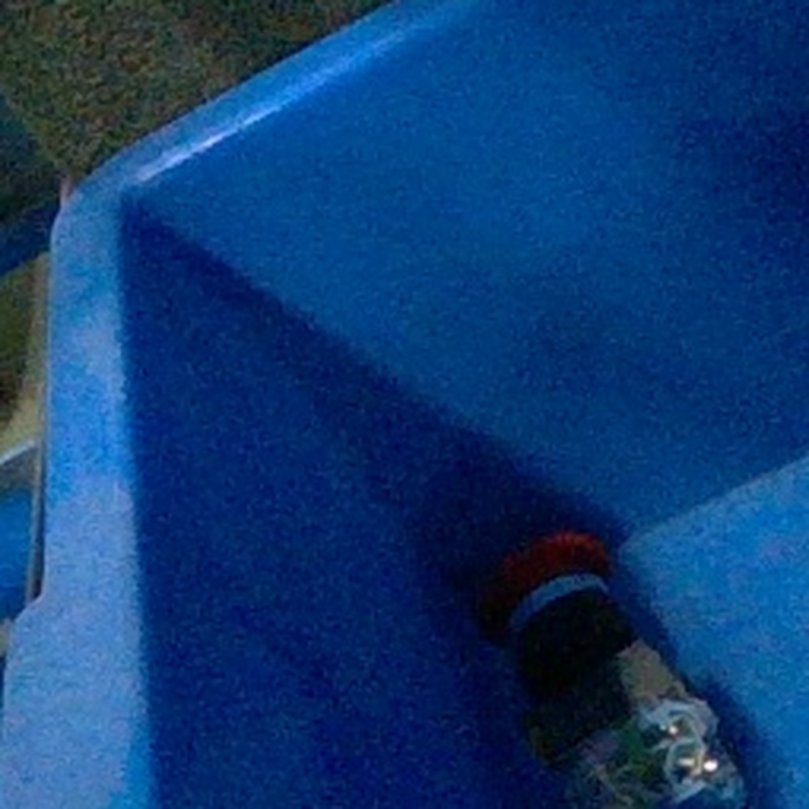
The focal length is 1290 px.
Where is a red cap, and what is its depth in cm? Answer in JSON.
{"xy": [566, 553], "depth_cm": 33.0}
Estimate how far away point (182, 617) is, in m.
0.19
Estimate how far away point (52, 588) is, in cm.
18.9
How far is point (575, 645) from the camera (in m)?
0.31
